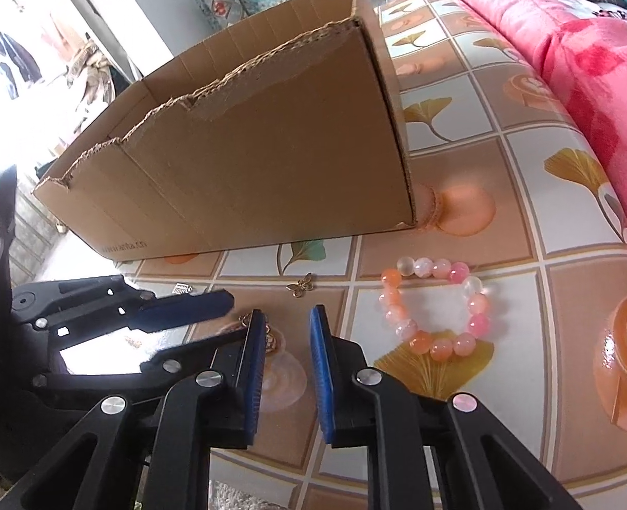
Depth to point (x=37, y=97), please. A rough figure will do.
around 154 cm
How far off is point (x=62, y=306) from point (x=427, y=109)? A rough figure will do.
around 29 cm
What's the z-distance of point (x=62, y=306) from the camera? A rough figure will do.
around 13 cm
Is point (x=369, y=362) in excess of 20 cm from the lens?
no
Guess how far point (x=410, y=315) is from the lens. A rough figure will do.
around 14 cm
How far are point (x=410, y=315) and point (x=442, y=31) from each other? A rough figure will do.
around 36 cm
